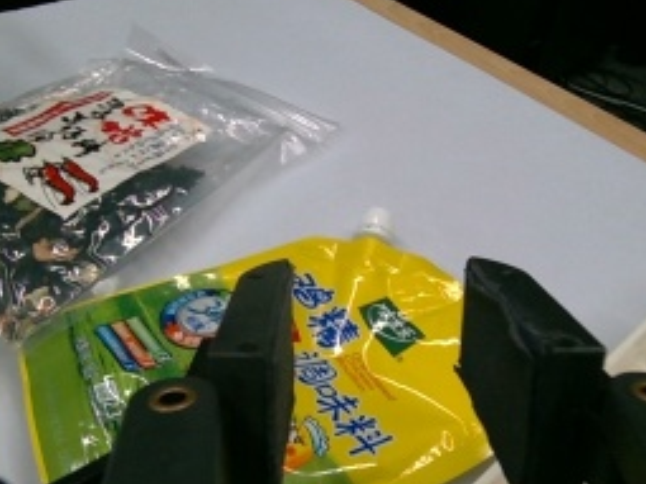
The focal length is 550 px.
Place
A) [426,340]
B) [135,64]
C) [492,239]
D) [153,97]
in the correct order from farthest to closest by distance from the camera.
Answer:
[135,64], [153,97], [492,239], [426,340]

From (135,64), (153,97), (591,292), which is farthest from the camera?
(135,64)

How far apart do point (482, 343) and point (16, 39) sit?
0.50 m

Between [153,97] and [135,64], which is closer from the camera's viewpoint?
[153,97]

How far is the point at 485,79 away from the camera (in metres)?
0.47

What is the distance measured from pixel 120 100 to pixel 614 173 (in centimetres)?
34.7

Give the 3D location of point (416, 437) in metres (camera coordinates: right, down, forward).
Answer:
(0.039, 0.080, 0.223)

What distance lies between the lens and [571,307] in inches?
11.63

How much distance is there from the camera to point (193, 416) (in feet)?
0.21

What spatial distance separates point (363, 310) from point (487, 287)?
7.31 inches

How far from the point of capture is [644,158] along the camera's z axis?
1.361ft

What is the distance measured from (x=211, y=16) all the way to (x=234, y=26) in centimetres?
2.8

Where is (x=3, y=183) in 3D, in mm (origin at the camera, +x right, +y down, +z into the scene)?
(-168, -31, 293)

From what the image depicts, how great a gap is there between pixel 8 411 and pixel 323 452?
0.14 m

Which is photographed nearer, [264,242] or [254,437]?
[254,437]

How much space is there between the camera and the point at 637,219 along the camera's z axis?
1.156 ft

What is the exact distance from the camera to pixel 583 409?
7.0cm

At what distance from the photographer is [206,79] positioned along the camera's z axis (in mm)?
432

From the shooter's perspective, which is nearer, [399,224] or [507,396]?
[507,396]

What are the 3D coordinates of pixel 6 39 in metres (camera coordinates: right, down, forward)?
(-0.259, -0.166, 0.459)

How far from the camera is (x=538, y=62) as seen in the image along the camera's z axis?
1.62 meters

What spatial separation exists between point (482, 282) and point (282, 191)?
0.874ft

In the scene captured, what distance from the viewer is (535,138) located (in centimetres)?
41.2
